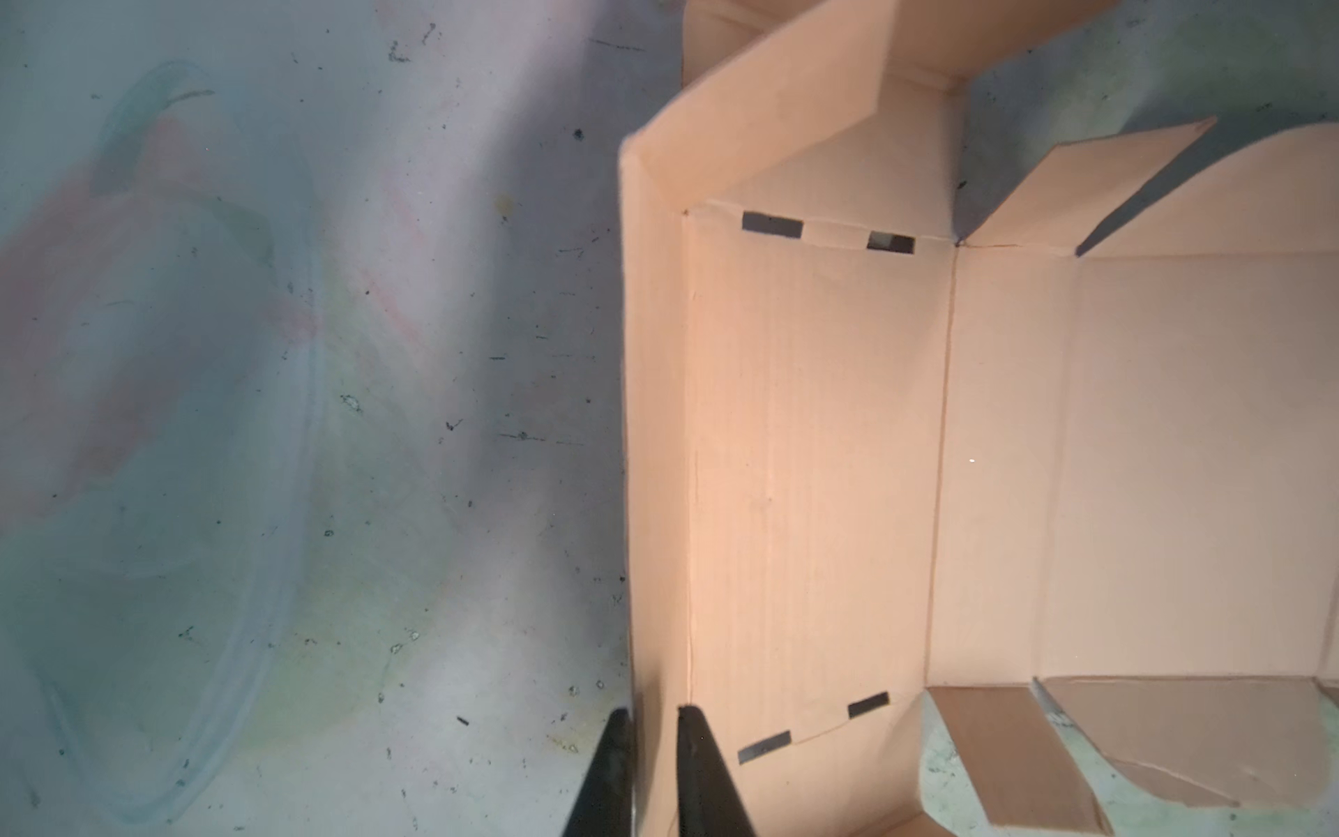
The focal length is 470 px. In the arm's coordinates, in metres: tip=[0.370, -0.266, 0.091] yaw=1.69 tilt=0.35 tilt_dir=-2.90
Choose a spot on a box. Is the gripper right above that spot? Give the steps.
Box: at (983, 460)
Where the gripper would land: (649, 697)
Offset right in the picture ≈ 0.117 m
Offset up in the picture ≈ 0.041 m
Picture right, in the arm's axes = (cos(yaw), sin(yaw)) = (cos(1.69), sin(1.69)) = (-0.119, 0.993)
Picture up, in the arm's axes = (-sin(yaw), cos(yaw)) = (-0.993, -0.119)
Move = offset right × picture right + offset up × picture up = 0.117 × (-0.119, 0.993) + 0.041 × (-0.993, -0.119) = (-0.055, 0.111) m
New position = tip + move = (0.370, -0.266) + (-0.055, 0.111) = (0.315, -0.155) m
Length of the move = √((-0.055)² + 0.111²) = 0.124 m
Lined up (within 0.02 m)? 0.124 ≥ 0.02, so no
